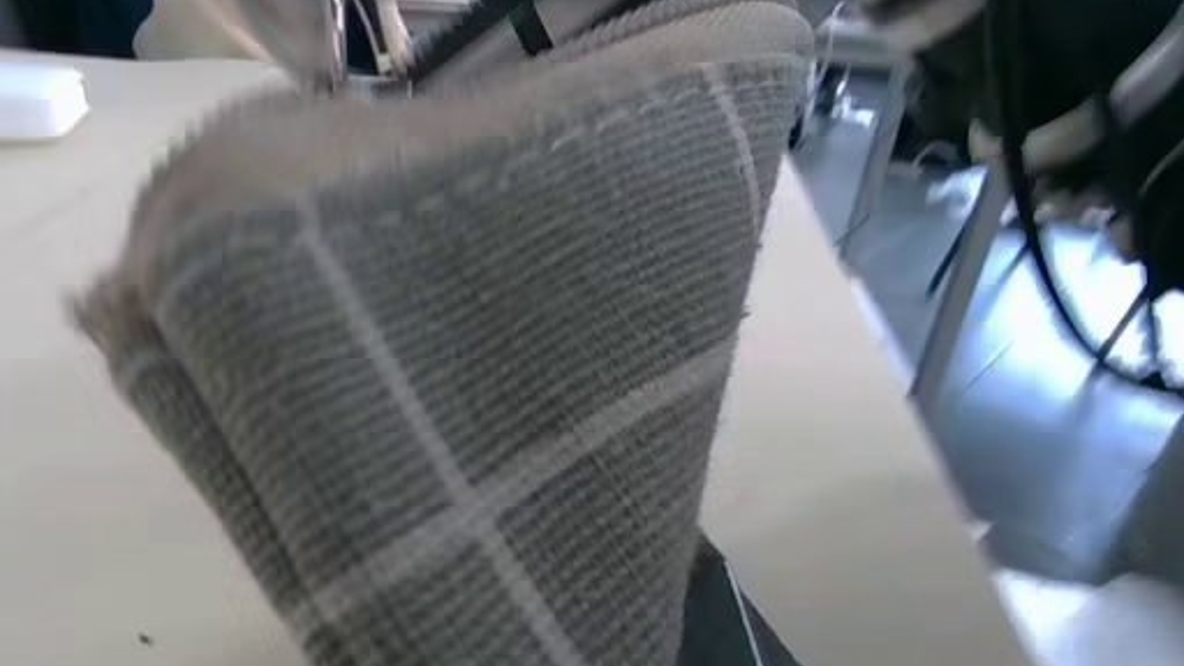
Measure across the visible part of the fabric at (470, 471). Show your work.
True size ≈ 3.6 cm
Opposite edges: (145, 419), (698, 508)
Size in pixels = √((698 - 145)² + (508 - 419)²) = 560 px
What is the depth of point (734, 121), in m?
0.06
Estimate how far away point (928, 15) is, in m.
0.25
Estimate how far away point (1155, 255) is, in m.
0.28
